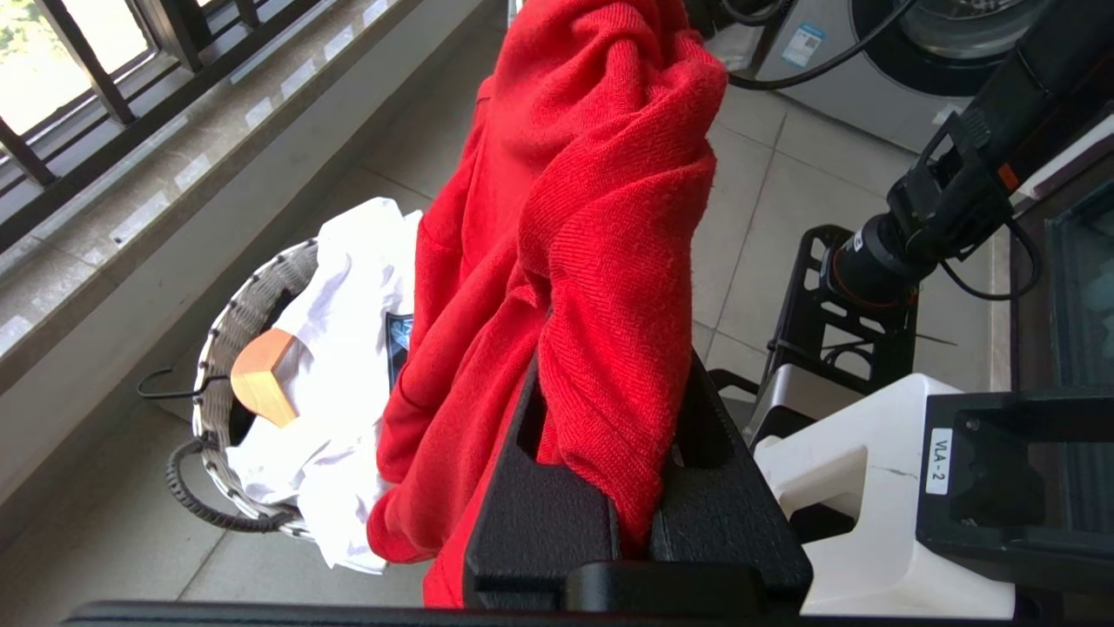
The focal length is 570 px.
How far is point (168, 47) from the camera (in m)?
0.819
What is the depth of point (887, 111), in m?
1.444
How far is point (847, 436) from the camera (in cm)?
40.6
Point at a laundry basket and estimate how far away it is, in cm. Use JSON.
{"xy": [280, 277], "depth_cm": 71.6}
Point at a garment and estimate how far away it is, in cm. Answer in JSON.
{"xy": [303, 464], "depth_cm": 59.4}
